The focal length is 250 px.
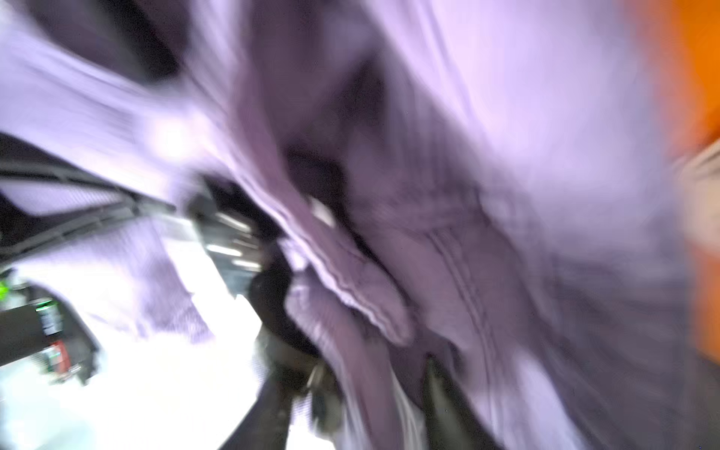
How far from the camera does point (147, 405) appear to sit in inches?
10.83

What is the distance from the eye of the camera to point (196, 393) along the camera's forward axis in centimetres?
23.6

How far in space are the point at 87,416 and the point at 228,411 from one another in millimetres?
286

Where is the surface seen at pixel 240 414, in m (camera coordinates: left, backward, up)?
(0.099, -0.211, -0.150)

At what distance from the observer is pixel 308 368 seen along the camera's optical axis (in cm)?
9.5

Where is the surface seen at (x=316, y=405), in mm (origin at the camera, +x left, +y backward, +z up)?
(15, -93, -63)

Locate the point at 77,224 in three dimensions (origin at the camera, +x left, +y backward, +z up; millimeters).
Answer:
(113, -101, -1)

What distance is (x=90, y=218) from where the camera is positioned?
0.102 meters

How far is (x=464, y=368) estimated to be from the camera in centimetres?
11.9

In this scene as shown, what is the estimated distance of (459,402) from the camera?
0.070m

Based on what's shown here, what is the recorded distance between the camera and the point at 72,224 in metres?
0.101

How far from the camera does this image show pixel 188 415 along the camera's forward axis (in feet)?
0.806

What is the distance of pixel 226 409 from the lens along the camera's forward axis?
0.720 ft

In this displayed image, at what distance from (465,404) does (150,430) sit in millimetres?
373
